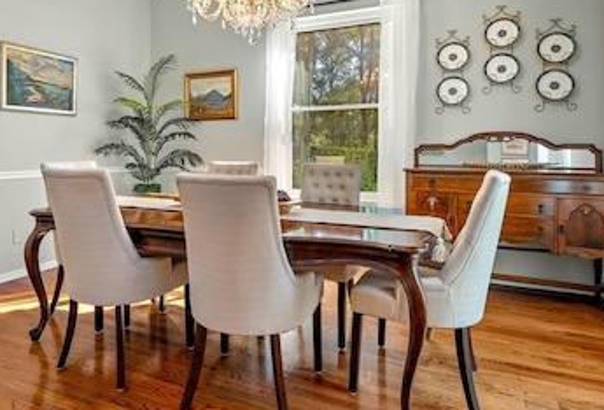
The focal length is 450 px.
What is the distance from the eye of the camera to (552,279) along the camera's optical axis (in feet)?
11.8

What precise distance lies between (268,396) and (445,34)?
10.1ft

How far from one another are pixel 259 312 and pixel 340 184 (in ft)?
4.59

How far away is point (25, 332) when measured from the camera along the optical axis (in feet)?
8.70

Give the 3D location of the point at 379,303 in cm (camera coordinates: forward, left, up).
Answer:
(195, -31, -40)

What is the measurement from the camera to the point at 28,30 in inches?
139

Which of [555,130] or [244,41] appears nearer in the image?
[555,130]

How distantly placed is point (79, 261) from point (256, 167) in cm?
140

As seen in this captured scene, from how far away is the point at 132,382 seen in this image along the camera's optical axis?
213 centimetres

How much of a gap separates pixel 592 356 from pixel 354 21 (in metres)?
3.04

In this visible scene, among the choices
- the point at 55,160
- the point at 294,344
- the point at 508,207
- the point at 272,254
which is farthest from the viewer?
the point at 55,160

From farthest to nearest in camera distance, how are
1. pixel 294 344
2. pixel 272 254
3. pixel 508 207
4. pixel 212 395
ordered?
pixel 508 207 > pixel 294 344 > pixel 212 395 > pixel 272 254

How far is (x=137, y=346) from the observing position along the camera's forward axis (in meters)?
2.53

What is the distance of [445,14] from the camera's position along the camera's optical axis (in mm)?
3683

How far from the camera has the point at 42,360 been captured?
232cm

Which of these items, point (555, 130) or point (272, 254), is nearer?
point (272, 254)

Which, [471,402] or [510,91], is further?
[510,91]

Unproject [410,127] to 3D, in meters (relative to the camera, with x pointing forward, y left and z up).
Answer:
(3.77, -0.88, 0.66)

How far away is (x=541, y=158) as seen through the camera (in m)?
3.51

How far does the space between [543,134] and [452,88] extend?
29.6 inches

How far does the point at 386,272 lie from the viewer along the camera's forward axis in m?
1.77

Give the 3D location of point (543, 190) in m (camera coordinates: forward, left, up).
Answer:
(3.10, -1.58, 0.12)

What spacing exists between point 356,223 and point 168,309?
1.64m
